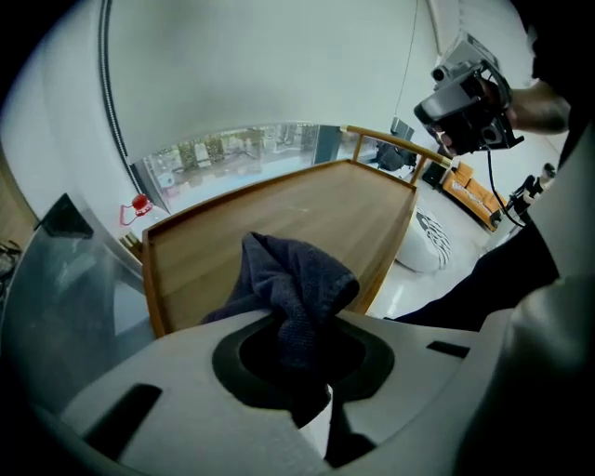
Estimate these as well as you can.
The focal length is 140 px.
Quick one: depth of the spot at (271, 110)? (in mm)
About 364 millimeters.

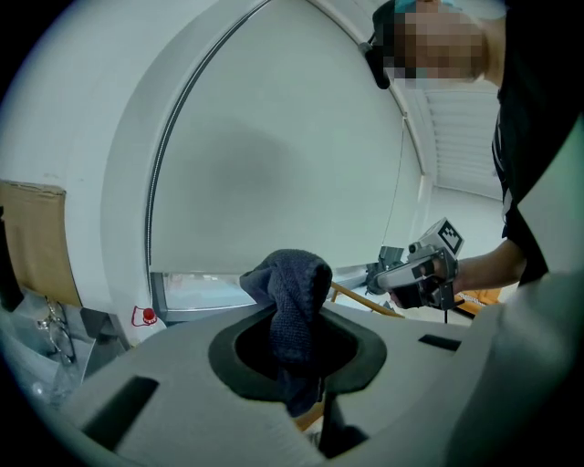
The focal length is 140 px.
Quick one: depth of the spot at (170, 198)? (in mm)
About 327 millimeters.

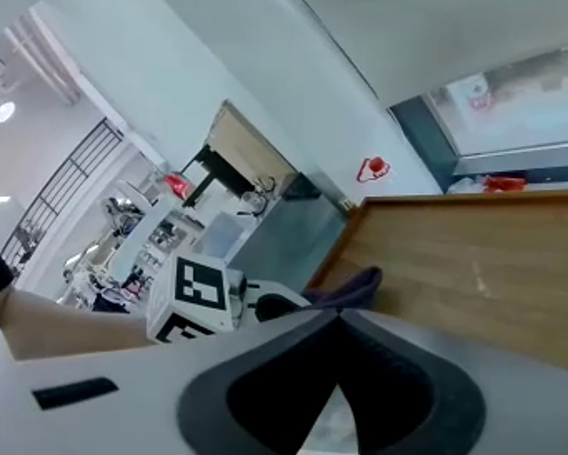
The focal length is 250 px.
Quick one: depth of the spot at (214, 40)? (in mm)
About 388 millimeters.

